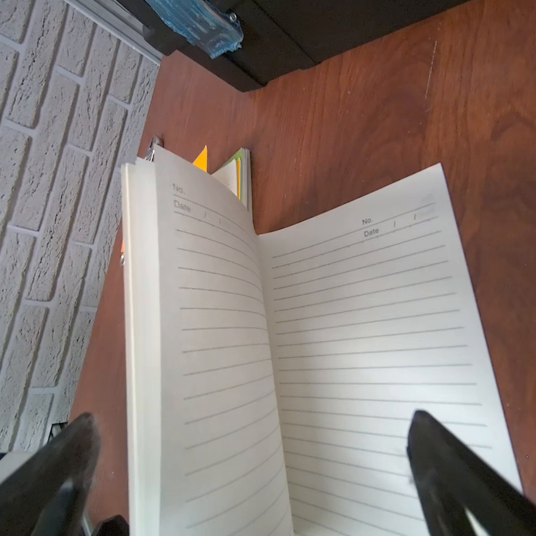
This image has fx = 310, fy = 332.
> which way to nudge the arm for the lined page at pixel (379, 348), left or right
right
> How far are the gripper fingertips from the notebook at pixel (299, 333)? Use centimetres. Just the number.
13.0
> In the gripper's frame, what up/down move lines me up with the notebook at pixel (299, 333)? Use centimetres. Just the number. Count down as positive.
5.8
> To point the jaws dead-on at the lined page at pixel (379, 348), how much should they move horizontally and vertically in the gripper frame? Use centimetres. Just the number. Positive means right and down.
(7.0, 3.8)
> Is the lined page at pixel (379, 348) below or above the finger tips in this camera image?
above
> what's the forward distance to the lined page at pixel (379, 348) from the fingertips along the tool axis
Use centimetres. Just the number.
7.6
